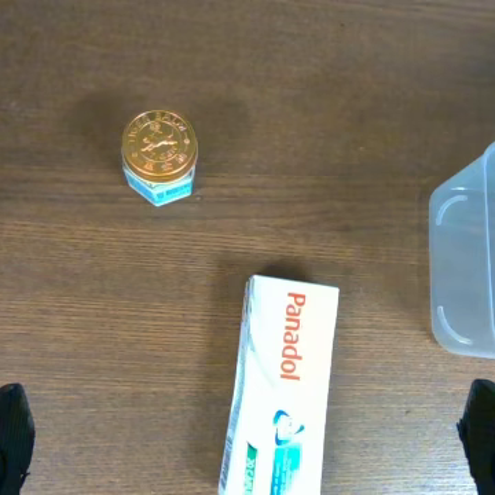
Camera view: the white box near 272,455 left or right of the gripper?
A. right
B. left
A
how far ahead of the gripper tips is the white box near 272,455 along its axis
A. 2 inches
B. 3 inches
B
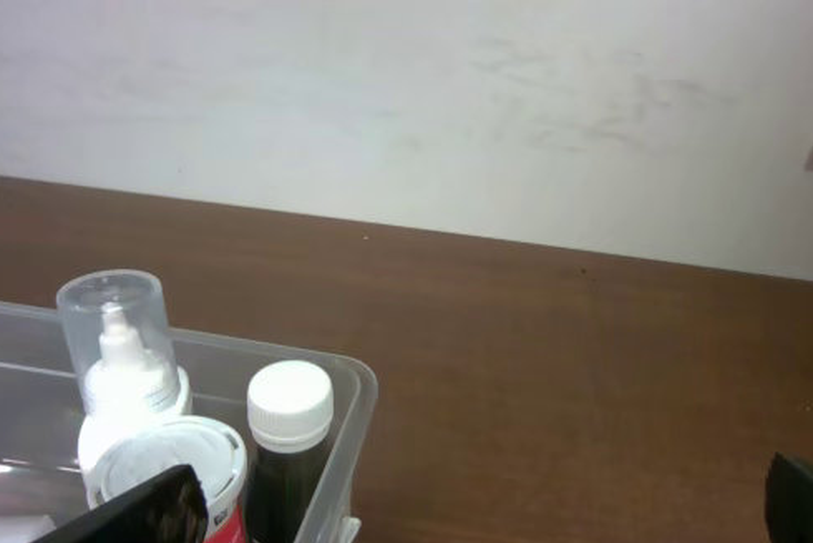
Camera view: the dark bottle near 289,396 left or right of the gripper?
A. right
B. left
B
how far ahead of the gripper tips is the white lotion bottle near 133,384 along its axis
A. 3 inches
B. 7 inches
A
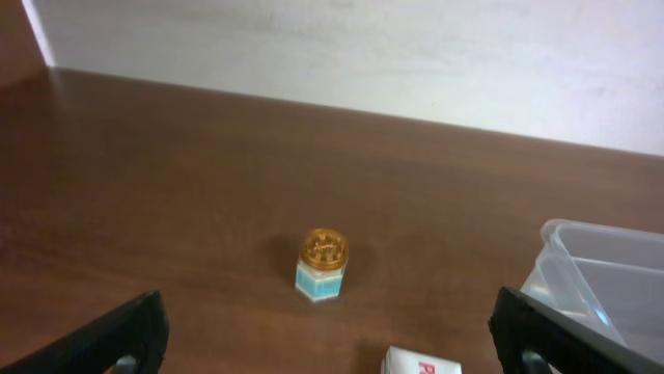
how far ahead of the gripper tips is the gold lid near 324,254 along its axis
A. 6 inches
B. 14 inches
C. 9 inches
A
